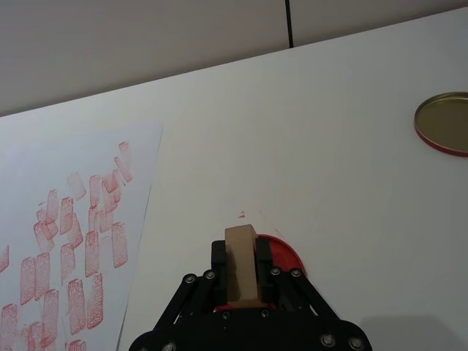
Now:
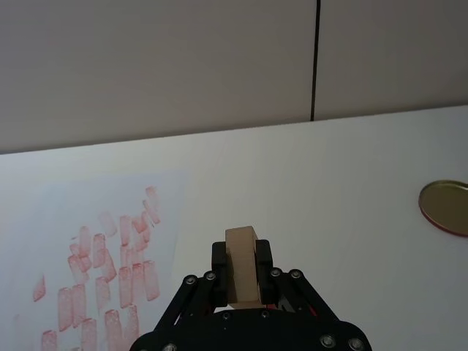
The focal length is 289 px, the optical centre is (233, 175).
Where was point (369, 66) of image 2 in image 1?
out of view
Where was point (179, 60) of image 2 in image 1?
out of view
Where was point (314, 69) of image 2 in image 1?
out of view
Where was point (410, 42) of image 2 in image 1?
out of view
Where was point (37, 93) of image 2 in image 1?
out of view
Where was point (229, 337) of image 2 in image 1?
on the gripper
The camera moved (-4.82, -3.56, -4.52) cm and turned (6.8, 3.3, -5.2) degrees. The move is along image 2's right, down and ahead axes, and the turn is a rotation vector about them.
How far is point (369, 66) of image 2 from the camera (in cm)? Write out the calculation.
Same point in image 1: out of view, so can't triangulate
Depth: about 33.2 cm
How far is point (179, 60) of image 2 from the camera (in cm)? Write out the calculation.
Same point in image 1: out of view, so can't triangulate
Depth: about 33.4 cm
